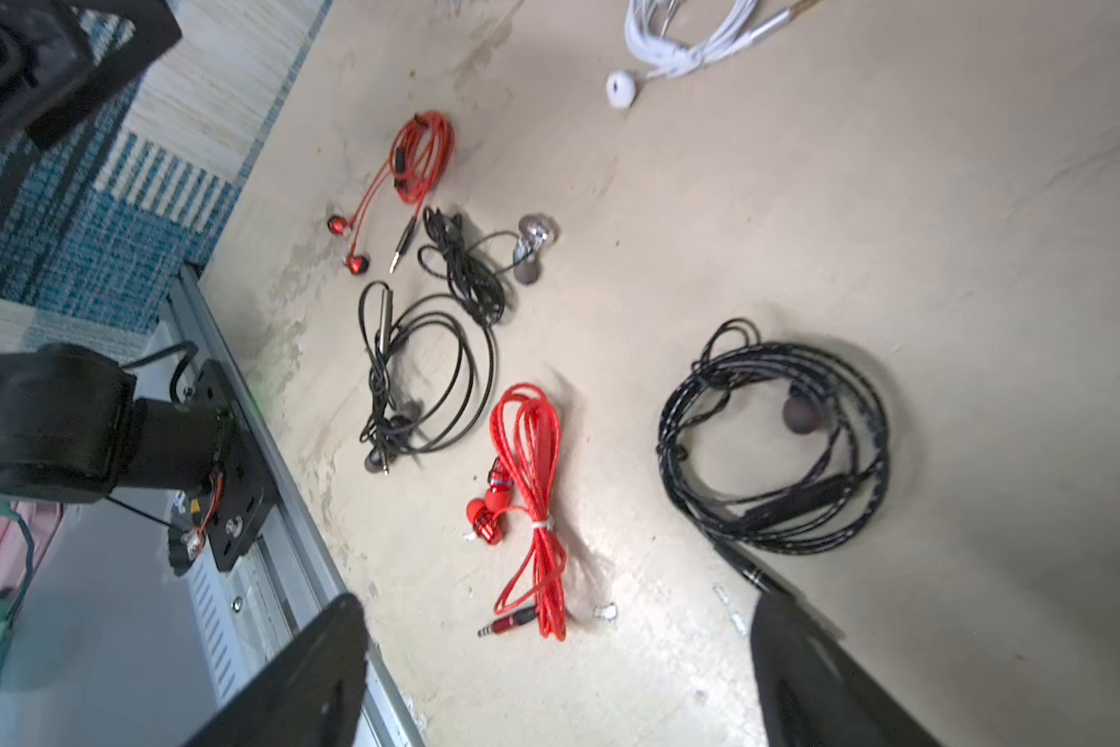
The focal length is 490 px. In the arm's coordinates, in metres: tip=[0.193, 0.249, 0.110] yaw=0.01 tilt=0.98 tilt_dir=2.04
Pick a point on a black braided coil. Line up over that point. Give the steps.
Black braided coil: at (777, 437)
Where the gripper would land: (720, 597)
Offset right in the picture ≈ 0.027 m
Offset up in the picture ≈ 0.051 m
Picture right, in the arm's axes = (cos(yaw), sin(yaw)) = (cos(0.01), sin(0.01)) = (1.000, 0.010)
Picture up, in the arm's axes = (-sin(yaw), cos(yaw)) = (-0.010, 1.000)
Move = offset right × picture right + offset up × picture up = 0.027 × (1.000, 0.010) + 0.051 × (-0.010, 1.000) = (0.026, 0.051) m
Goal = tip + move = (0.193, 0.249) + (0.026, 0.051) = (0.219, 0.300) m
Length of the move = √(0.026² + 0.051²) = 0.057 m
Lined up before the move (within 0.02 m)? 0.057 ≥ 0.02, so no
